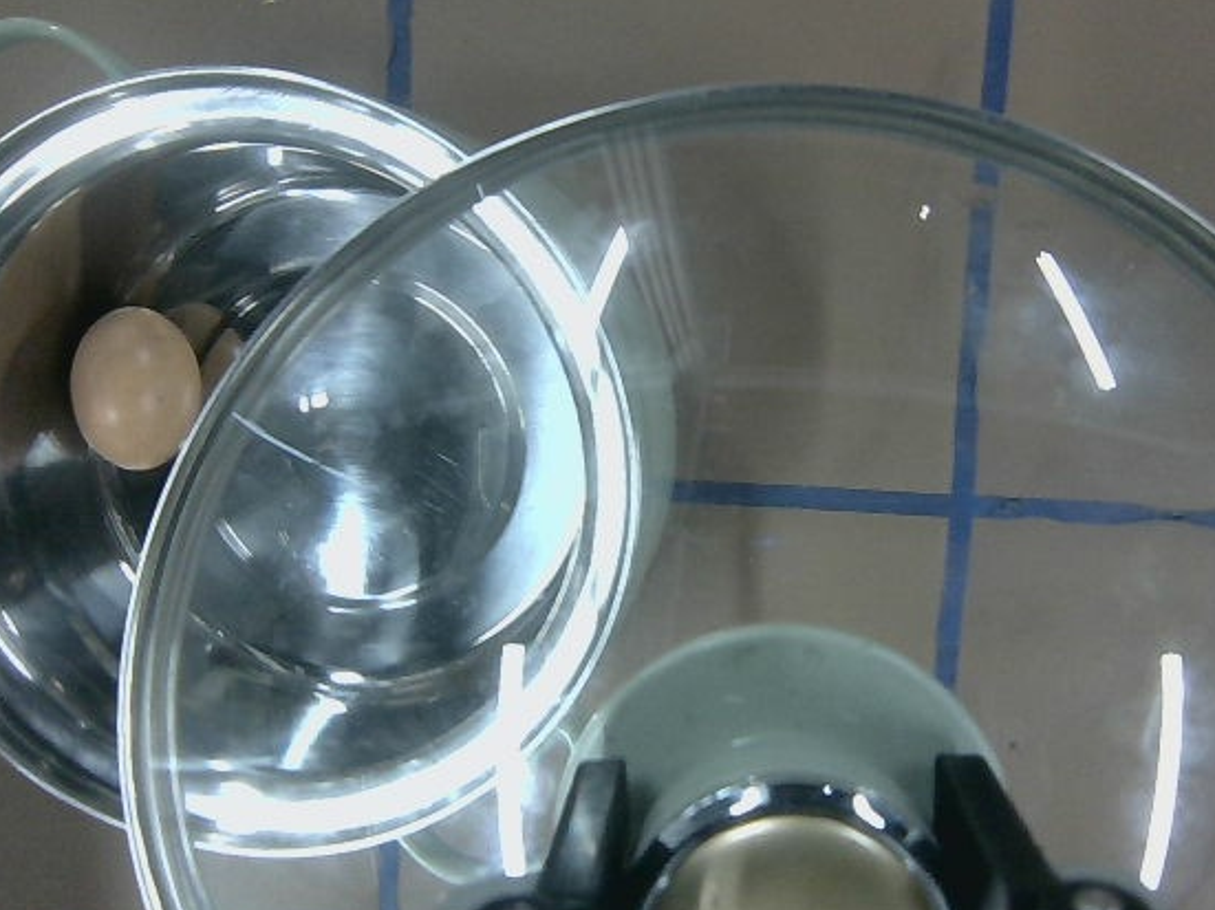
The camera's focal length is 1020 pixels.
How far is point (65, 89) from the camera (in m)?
0.417
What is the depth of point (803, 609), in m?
0.441
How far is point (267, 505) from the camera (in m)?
0.359
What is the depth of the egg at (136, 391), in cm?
36.1
